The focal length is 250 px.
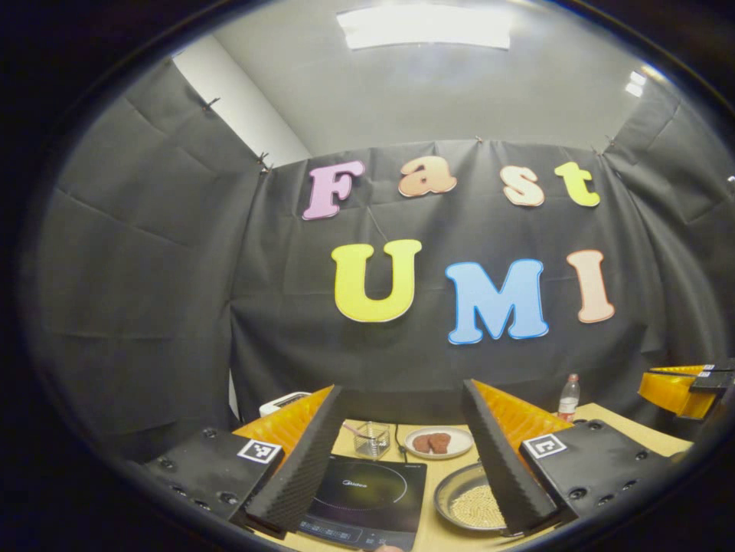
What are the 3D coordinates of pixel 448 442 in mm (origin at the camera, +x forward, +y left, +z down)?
(559, -229, 584)

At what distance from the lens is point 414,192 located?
3.433 feet

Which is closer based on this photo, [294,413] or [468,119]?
[294,413]

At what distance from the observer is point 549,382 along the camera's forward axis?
0.64 metres

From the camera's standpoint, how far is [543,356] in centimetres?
67.1

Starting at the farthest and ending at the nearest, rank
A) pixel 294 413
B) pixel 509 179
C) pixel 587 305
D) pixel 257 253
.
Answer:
1. pixel 257 253
2. pixel 509 179
3. pixel 587 305
4. pixel 294 413

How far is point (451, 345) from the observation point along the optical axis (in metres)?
0.79

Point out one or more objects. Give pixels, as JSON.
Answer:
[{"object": "black induction cooktop", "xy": [365, 494]}, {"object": "pot", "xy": [470, 502]}]

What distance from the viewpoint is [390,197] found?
1.07 m

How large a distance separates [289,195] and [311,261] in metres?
0.54

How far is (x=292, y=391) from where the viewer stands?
898mm

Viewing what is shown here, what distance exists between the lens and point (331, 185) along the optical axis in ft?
3.98

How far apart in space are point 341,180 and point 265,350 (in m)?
1.01

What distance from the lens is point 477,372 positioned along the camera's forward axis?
732mm

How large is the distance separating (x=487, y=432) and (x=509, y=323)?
0.82m

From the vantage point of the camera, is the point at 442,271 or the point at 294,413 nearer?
the point at 294,413

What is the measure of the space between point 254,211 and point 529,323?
1500mm

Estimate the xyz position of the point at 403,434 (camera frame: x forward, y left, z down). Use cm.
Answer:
(67.5, -10.7, 61.9)
